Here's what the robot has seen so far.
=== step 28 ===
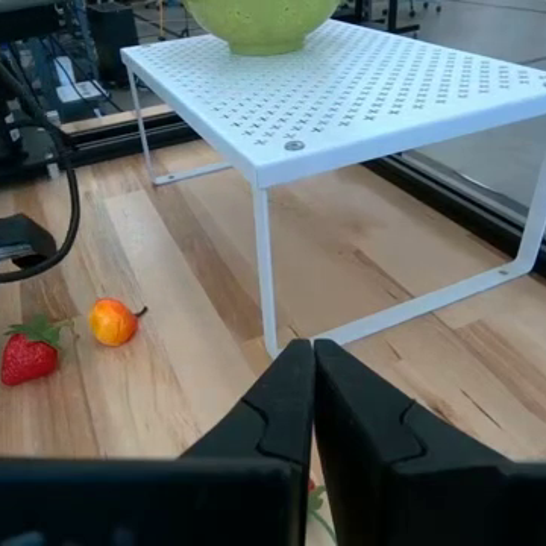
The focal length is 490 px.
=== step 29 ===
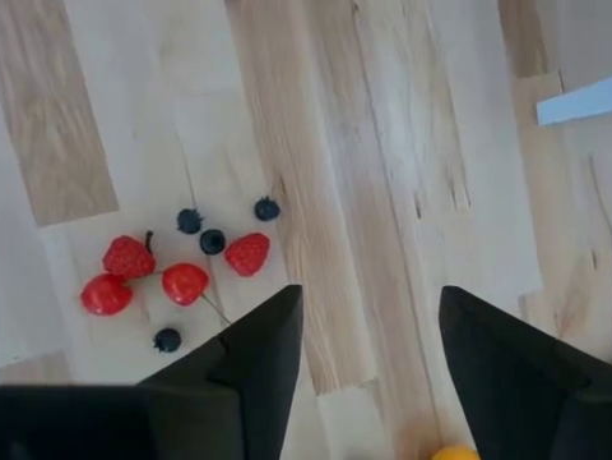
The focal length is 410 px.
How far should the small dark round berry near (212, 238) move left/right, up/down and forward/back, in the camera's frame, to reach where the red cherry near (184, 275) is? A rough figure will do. left by 0.01 meters, down by 0.02 meters and back by 0.01 meters
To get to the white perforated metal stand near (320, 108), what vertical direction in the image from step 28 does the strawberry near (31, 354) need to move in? up
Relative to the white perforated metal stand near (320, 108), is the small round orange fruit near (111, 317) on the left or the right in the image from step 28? left
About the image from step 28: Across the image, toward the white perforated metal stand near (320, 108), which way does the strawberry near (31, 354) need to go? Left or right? right
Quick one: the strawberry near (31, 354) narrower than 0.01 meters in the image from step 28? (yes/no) no
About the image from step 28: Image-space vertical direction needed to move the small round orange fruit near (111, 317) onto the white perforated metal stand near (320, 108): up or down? up
